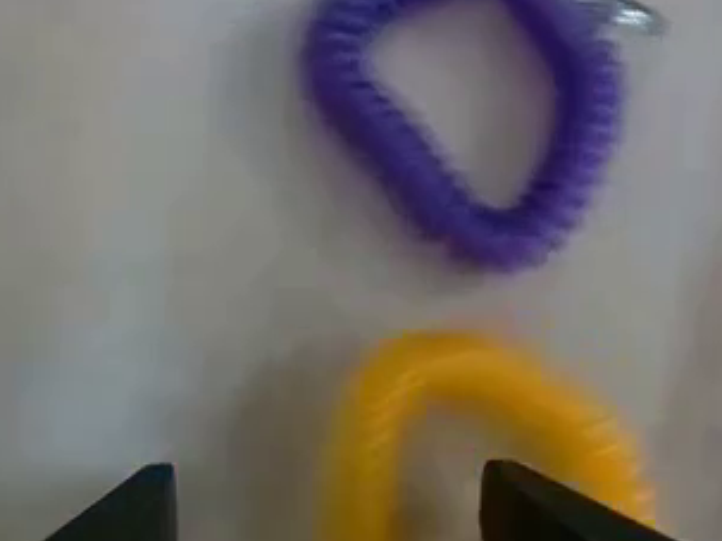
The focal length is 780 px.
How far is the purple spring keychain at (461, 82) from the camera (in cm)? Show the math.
Actual span ≈ 5.0 cm
Edges: (321, 5), (606, 163)
Span in the image = √((606 - 321)² + (163 - 5)²) = 326 px
Depth = focal length · actual span / span in the image = 780 · 5.0 / 326 = 12.0 cm
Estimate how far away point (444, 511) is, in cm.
11.5
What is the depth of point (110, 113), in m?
0.119
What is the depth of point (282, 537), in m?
0.115
